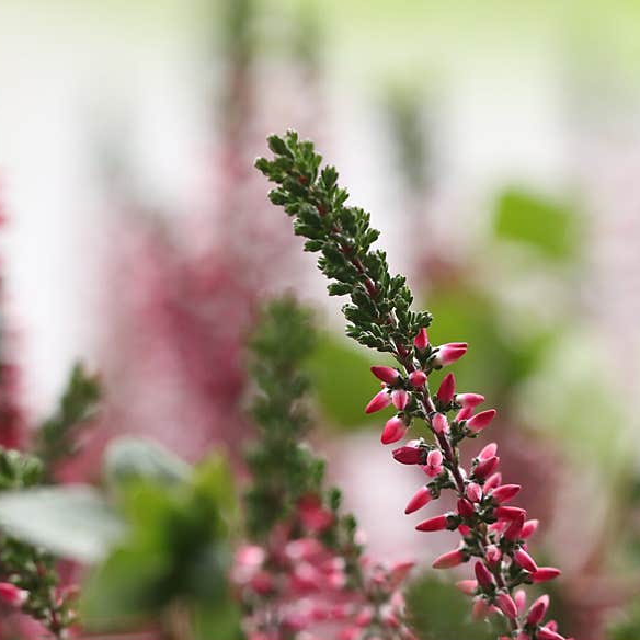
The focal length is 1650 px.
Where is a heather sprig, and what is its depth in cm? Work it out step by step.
Position in the image: (418, 398)
Edge pixels: (286, 135), (540, 639)
Size in the image = sqrt((540 - 286)**2 + (639 - 135)**2) = 564 px
Actual size ~ 5.8 cm
Distance from the camera = focal length * actual size / size in the image = 1650 * 5.8 / 564 = 17.0 cm
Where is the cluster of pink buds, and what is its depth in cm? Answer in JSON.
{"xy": [469, 489], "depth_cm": 16.9}
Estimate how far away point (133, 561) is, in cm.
23.9
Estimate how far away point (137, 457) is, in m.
0.25
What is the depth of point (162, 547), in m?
0.24
